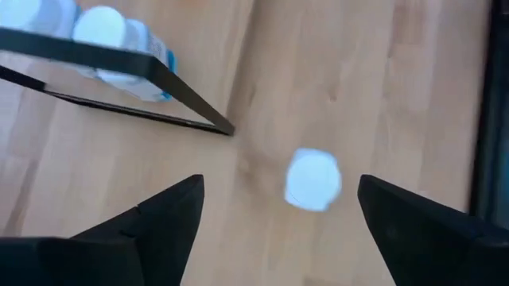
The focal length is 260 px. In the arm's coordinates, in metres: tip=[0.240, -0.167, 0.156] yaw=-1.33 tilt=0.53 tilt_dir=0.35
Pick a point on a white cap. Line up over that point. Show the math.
White cap: at (313, 175)
Where the gripper would land: (277, 191)
Error right in the image ≈ 0.026 m
Error up in the image ≈ 0.011 m
Image right, in the arm's axes = (cos(yaw), sin(yaw)) = (cos(-1.33), sin(-1.33)) = (0.238, -0.971)
Image up, in the arm's axes = (-sin(yaw), cos(yaw)) = (0.971, 0.238)
Move = error right × image right + error up × image up = 0.026 × (0.238, -0.971) + 0.011 × (0.971, 0.238) = (0.017, -0.023) m
Target = tip + move = (0.240, -0.167) + (0.017, -0.023) = (0.257, -0.190) m
Length of the move = √(0.017² + (-0.023)²) = 0.029 m
Lined up to begin with (within 0.02 m)? 0.029 ≥ 0.02, so no
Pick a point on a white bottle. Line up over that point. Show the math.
White bottle: at (103, 28)
Where the gripper would land: (277, 191)
Error right in the image ≈ -0.115 m
Error up in the image ≈ 0.106 m
Image right, in the arm's axes = (cos(yaw), sin(yaw)) = (cos(-1.33), sin(-1.33)) = (0.238, -0.971)
Image up, in the arm's axes = (-sin(yaw), cos(yaw)) = (0.971, 0.238)
Move = error right × image right + error up × image up = -0.115 × (0.238, -0.971) + 0.106 × (0.971, 0.238) = (0.076, 0.137) m
Target = tip + move = (0.240, -0.167) + (0.076, 0.137) = (0.316, -0.030) m
Length of the move = √(0.076² + 0.137²) = 0.157 m
Lined up to begin with (within 0.02 m)? 0.157 ≥ 0.02, so no
